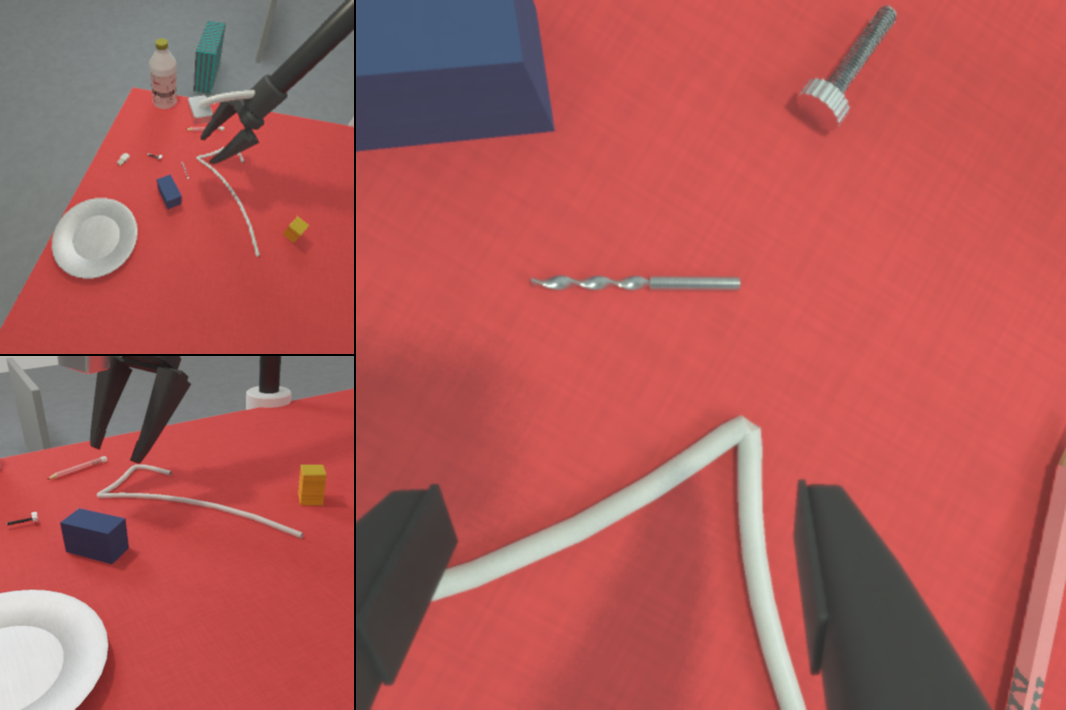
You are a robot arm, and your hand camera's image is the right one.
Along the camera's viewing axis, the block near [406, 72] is 0.133 m out.
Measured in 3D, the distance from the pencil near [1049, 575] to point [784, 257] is 0.119 m.
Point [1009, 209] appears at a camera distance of 0.181 m.
